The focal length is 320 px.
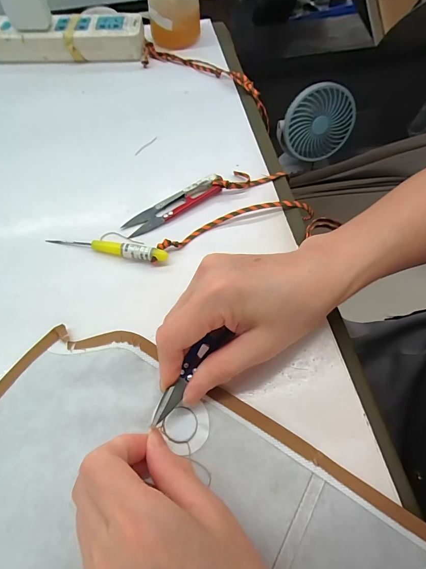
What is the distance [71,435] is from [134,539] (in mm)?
95

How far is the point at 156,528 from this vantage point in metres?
0.122

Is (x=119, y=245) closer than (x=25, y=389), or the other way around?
(x=25, y=389)

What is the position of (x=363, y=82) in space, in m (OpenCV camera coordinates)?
(0.586, -0.783, 1.297)

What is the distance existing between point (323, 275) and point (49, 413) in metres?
0.194

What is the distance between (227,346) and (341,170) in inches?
29.02

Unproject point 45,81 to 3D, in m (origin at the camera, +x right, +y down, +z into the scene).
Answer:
(-0.210, -0.253, 0.401)

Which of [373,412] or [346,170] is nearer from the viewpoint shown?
[373,412]

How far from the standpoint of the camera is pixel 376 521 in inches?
6.90

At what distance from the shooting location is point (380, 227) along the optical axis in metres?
0.215

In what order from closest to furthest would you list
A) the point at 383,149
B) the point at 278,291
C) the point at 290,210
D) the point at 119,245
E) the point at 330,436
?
1. the point at 278,291
2. the point at 330,436
3. the point at 119,245
4. the point at 290,210
5. the point at 383,149

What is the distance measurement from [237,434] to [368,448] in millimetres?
81

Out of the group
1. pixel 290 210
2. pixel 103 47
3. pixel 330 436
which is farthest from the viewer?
pixel 103 47

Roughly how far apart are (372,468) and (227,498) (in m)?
0.089

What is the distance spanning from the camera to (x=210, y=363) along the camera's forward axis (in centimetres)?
19.0

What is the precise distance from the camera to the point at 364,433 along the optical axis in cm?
20.0

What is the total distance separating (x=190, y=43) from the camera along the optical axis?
43.7cm

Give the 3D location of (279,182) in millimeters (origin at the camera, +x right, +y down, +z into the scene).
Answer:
(63, -97, 312)

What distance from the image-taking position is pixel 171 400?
0.633 feet

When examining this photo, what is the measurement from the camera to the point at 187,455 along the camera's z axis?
19.2 centimetres

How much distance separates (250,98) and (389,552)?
1.377 feet

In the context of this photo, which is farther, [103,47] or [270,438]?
[103,47]

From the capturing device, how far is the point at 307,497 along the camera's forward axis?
18.1 cm
